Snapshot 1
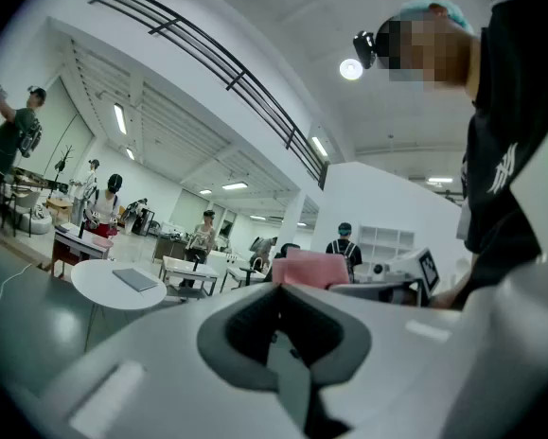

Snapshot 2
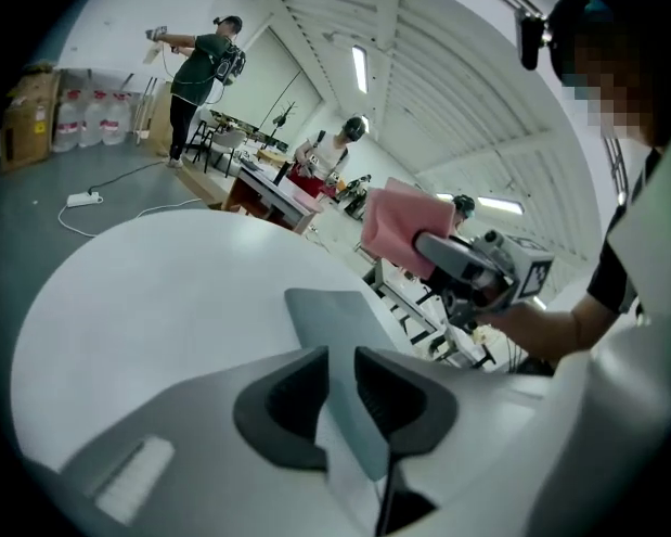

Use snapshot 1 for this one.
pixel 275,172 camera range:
2.66 metres
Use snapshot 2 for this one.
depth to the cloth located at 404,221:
0.17 metres
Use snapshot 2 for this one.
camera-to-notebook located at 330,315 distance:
0.21 metres
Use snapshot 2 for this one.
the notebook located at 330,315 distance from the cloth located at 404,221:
0.15 metres
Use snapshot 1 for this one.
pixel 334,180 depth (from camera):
3.71 metres
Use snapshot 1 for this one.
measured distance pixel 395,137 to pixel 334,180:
3.46 metres
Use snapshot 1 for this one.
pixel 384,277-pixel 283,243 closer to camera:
Pixel 384,277
